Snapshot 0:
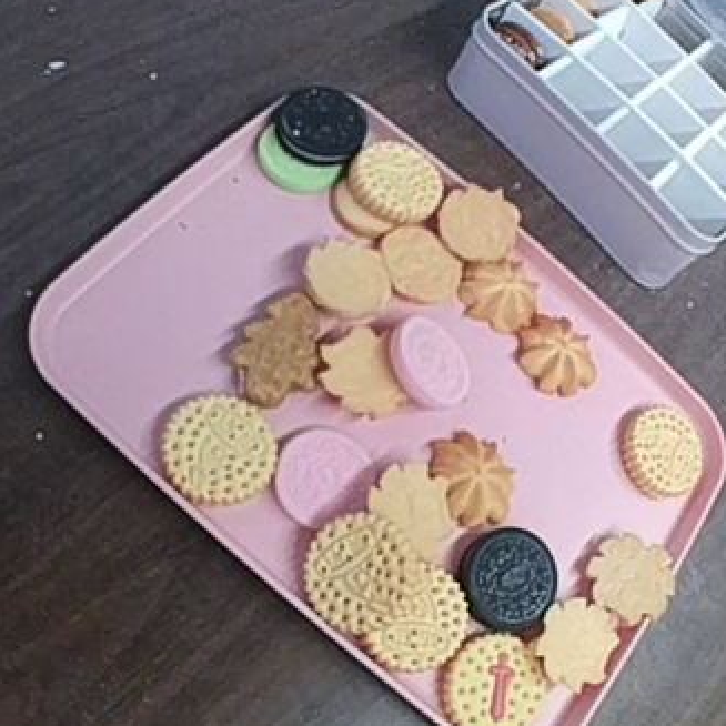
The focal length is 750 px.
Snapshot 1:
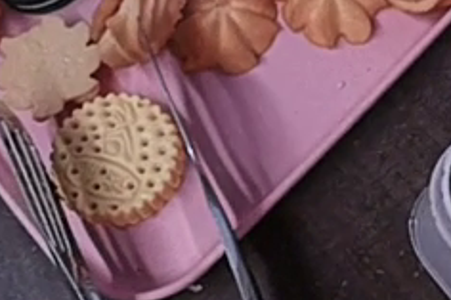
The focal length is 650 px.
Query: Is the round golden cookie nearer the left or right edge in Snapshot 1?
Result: Left
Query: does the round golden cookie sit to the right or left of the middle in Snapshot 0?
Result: Left
